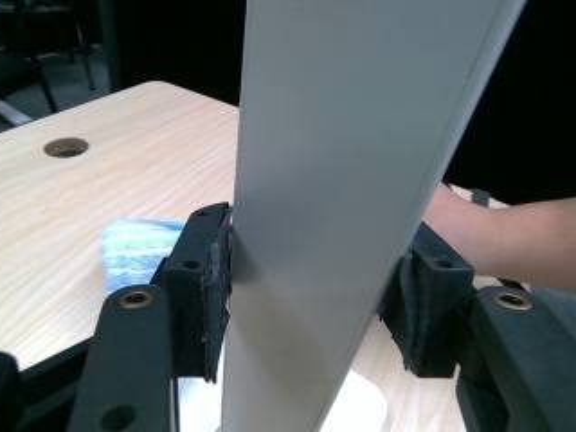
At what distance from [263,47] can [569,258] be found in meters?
0.273

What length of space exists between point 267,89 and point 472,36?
38mm

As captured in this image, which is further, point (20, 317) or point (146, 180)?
point (146, 180)

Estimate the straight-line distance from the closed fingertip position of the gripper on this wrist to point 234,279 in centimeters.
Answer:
2.3

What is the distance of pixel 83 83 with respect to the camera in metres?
2.027

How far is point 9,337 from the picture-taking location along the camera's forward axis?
10.25 inches

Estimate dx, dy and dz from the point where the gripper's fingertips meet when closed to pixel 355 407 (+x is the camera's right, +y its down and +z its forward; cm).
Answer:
(4.1, 12.1, 15.0)

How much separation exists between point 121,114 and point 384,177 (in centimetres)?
54.8

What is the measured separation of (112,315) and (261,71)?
53mm

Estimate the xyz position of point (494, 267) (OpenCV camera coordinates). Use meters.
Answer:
(0.139, 0.035, 0.271)

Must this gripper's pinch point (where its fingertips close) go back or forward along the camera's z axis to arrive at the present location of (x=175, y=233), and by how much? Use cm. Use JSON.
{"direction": "forward", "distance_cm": 16.6}

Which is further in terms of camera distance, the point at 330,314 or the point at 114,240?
the point at 114,240

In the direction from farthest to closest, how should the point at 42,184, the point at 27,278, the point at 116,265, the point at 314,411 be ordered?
the point at 42,184 → the point at 27,278 → the point at 116,265 → the point at 314,411

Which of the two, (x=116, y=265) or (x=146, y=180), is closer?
(x=116, y=265)

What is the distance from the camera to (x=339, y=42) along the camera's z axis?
67 mm

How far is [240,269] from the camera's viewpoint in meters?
0.112

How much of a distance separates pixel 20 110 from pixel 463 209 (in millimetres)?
2037

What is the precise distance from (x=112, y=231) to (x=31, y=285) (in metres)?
0.096

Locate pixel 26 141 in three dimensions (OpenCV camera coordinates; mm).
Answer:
(-317, -91, 455)

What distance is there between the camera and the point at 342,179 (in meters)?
0.078

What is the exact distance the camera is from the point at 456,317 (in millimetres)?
77

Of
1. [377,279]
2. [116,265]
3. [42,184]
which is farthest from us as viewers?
[42,184]

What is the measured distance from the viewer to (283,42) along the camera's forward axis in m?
0.072

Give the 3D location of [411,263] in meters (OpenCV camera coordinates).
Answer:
(0.026, 0.010, 0.083)

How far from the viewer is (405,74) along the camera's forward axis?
0.207ft

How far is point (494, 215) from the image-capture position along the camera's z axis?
0.884 ft

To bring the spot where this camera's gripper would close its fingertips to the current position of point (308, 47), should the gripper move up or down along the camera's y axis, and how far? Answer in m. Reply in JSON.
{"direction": "up", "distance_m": 0.038}
